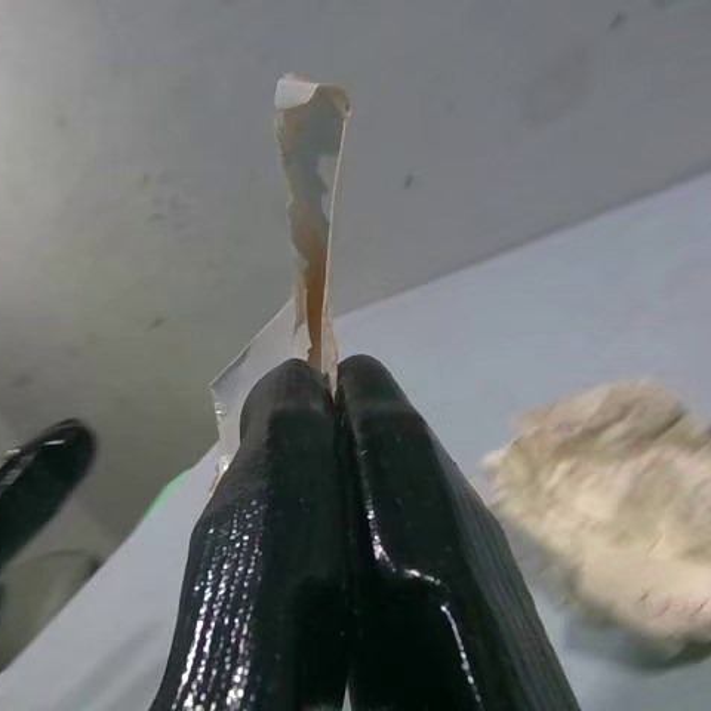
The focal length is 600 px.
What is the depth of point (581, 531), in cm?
24.1
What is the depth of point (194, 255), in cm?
97.9
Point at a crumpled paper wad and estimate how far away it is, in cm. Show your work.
Pixel: (634, 496)
Edges: (620, 381), (620, 664)
Size in pixels = 664 - 381 = 283 px
Actual size ~ 11.8 cm
Depth = focal length * actual size / size in pixels = 600 * 11.8 / 283 = 25.0 cm
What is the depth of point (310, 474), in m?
0.07
